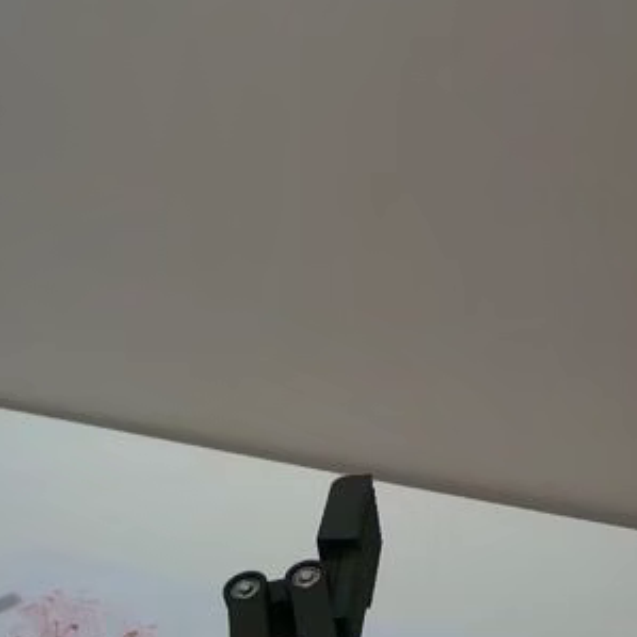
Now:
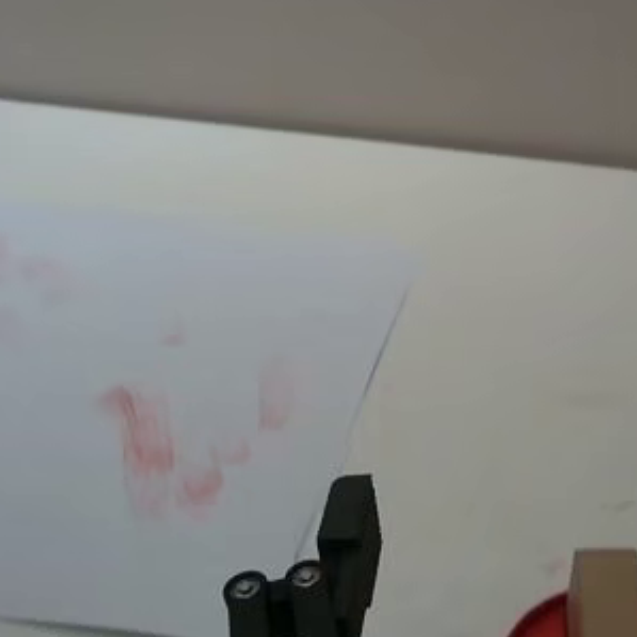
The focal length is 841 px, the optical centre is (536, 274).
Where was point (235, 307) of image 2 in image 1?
out of view
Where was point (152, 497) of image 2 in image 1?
out of view
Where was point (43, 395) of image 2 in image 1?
out of view
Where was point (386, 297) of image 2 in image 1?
out of view
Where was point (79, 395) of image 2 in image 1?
out of view
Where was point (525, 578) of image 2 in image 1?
out of view
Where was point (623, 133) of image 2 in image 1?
out of view
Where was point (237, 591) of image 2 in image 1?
on the gripper
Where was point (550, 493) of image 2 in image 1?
out of view
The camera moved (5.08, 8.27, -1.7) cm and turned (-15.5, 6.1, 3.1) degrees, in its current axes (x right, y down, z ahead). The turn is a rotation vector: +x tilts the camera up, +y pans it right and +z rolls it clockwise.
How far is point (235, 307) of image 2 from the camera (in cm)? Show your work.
Match in image 1: out of view, so can't triangulate
Estimated depth ~ 36.7 cm
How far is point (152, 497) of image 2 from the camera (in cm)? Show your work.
Match in image 1: out of view, so can't triangulate
Estimated depth ~ 29.8 cm
